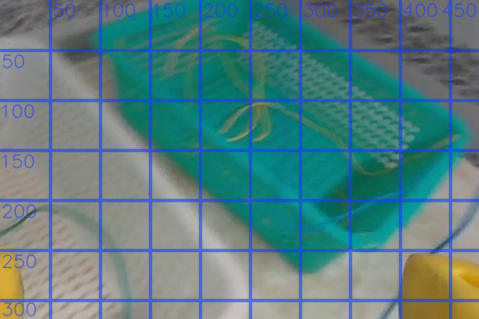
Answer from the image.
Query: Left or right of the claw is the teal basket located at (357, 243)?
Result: right
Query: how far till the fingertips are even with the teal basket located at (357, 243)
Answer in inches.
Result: 9.5
